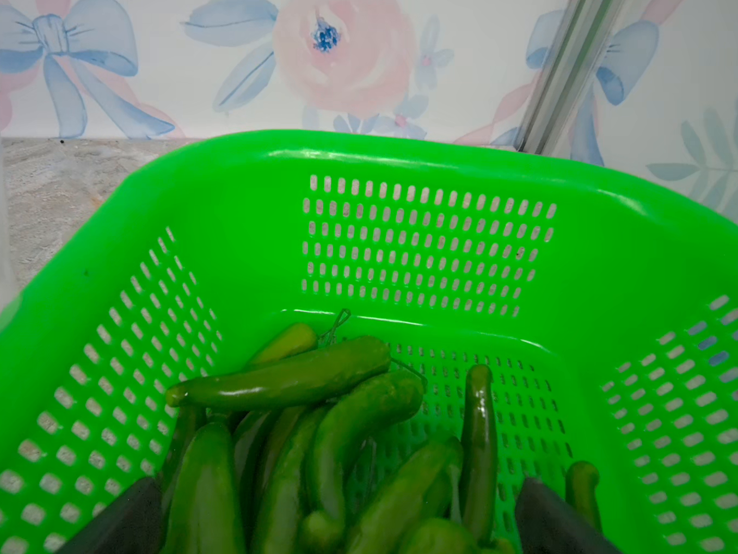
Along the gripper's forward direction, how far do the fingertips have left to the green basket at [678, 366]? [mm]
roughly 68 millimetres
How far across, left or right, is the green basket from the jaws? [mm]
right: 144 millimetres
